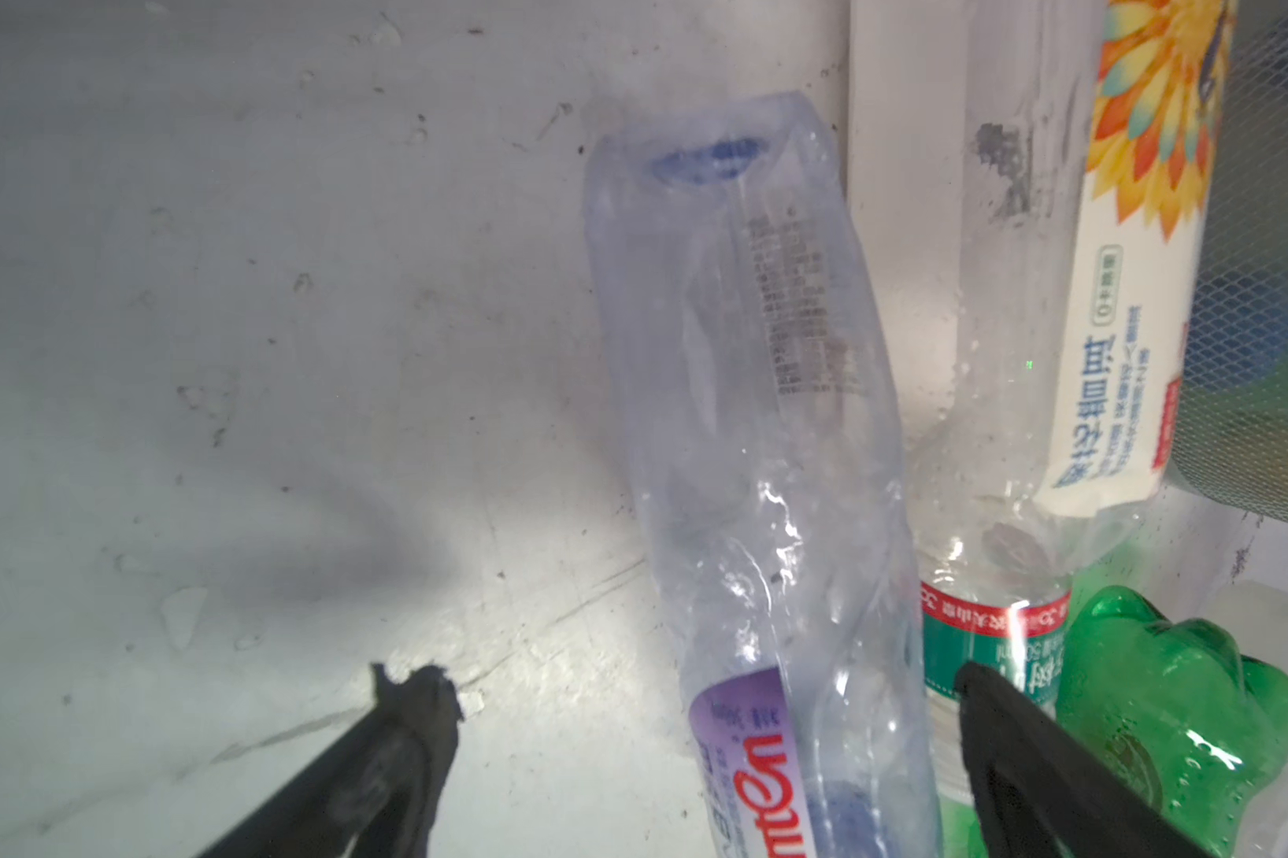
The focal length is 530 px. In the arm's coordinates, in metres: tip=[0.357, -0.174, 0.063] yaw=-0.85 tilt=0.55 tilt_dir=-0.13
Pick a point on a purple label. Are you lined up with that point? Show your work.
Purple label: pixel (742, 727)
Going straight down, the gripper lands at: (702, 680)
Offset right in the image ≈ 0.006 m
Offset up in the image ≈ -0.008 m
Image right, in the arm's axes = (cos(yaw), sin(yaw)) = (cos(-0.85), sin(-0.85)) = (0.660, -0.751)
Image up, in the arm's axes = (-sin(yaw), cos(yaw)) = (0.751, 0.660)
Move = offset right × image right + offset up × image up = 0.006 × (0.660, -0.751) + (-0.008) × (0.751, 0.660) = (-0.002, -0.010) m
Goal = tip + move = (0.357, -0.174) + (-0.002, -0.010) = (0.355, -0.184) m
Length of the move = √((-0.002)² + (-0.010)²) = 0.010 m
Lined up (within 0.02 m)? 0.010 < 0.02, so yes
